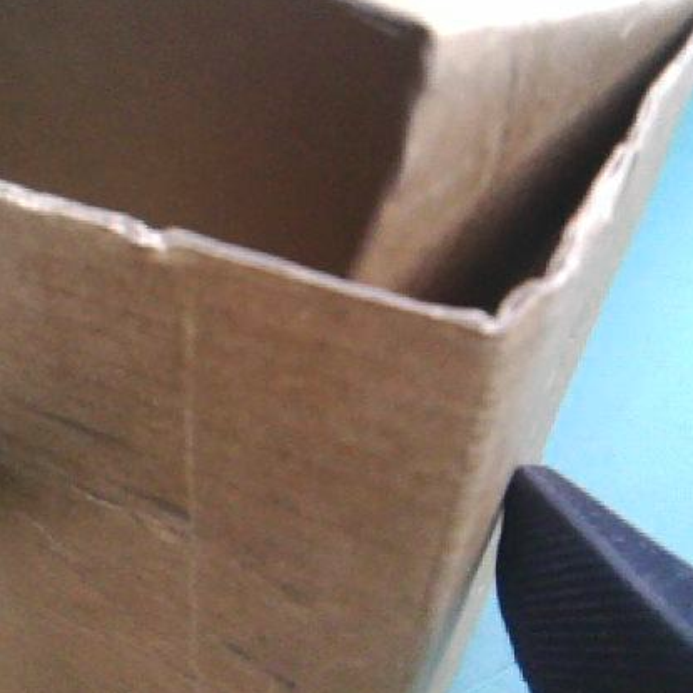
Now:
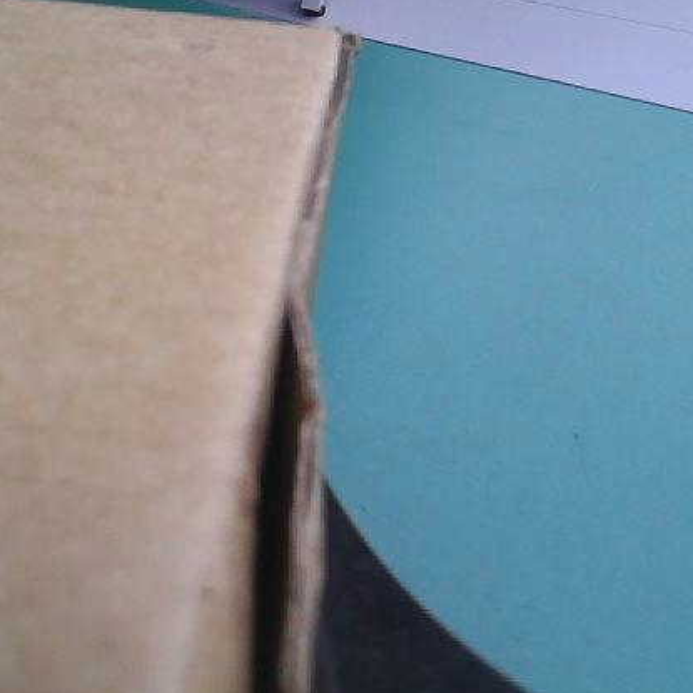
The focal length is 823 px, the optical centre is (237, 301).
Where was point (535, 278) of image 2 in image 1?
out of view
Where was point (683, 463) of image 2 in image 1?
out of view
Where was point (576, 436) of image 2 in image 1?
out of view
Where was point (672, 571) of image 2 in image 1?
out of view
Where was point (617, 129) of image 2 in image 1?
out of view
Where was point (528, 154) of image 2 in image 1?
out of view
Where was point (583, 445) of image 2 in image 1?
out of view
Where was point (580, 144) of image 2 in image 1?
out of view
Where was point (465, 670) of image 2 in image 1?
on the gripper
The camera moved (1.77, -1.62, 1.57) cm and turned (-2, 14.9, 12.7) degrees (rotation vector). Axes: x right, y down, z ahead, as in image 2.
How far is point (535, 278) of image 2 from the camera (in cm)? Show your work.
Match in image 1: out of view, so can't triangulate
Depth by eye ≈ 34.4 cm
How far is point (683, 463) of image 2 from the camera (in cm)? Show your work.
Match in image 1: out of view, so can't triangulate
Depth by eye ≈ 28.6 cm
